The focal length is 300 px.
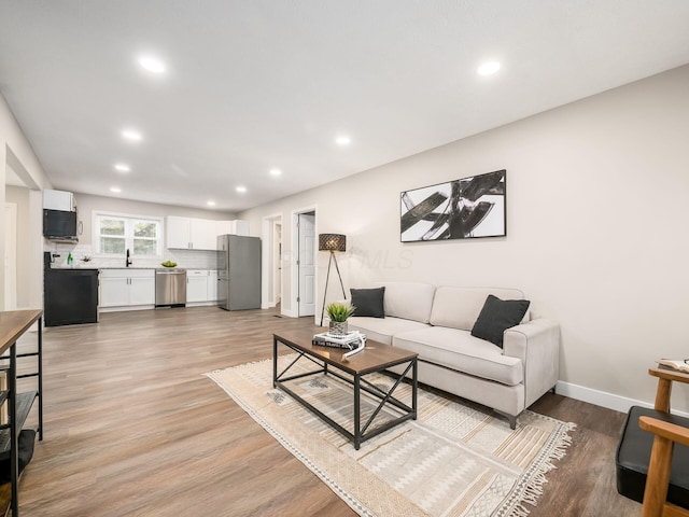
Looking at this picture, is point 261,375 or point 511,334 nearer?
point 511,334

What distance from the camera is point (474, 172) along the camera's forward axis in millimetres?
3193

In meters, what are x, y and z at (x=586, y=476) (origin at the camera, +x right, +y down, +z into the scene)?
(1.25, 1.12, 1.56)

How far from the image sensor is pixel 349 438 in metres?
1.81

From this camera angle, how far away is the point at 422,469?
5.27 feet

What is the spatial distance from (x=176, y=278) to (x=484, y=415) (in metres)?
6.96

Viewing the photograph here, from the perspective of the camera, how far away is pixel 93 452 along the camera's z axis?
5.64 feet

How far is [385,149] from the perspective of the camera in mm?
3650

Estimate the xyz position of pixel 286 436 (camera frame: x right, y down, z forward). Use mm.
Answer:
(-360, 1114, 1891)

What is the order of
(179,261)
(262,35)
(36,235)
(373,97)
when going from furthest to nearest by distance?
(179,261) > (36,235) > (373,97) > (262,35)

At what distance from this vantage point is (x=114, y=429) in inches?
77.3

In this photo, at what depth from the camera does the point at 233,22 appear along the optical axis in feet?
5.73

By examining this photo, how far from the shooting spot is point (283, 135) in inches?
129

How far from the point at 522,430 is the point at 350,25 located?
109 inches

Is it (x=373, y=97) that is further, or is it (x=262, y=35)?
(x=373, y=97)

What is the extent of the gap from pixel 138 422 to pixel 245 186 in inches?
167

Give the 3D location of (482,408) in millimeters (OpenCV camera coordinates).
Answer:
(1048, 1138, 2291)

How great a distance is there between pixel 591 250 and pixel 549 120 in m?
1.20

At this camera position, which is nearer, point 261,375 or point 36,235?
point 261,375

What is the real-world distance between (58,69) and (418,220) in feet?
11.3

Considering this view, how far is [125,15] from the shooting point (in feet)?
5.56

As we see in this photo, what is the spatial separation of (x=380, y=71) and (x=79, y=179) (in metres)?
5.64

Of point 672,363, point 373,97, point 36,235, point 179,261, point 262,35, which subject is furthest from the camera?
point 179,261
